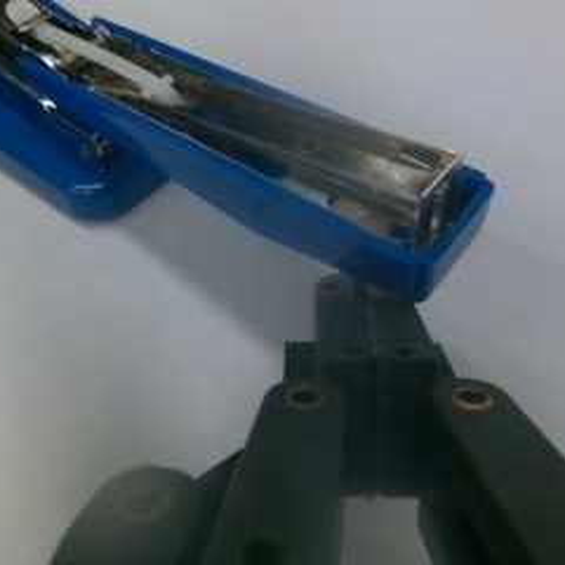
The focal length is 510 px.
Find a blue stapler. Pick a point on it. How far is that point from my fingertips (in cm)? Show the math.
Where the fingertips would meet: pixel (350, 311), depth: about 11.2 cm
Blue stapler: pixel (104, 114), depth: about 11.6 cm
Forward = object depth - fingertip depth = 11.6 - 11.2 = 0.4 cm
Right of the fingertips: about -5.5 cm
Down from the fingertips: about -4.5 cm
Total distance = sqrt(forward^2 + right^2 + down^2) = sqrt(0.4^2 + (-5.5)^2 + (-4.5)^2) = 7.1 cm
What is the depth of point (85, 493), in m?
0.101
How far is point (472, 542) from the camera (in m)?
0.060
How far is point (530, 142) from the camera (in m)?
0.163
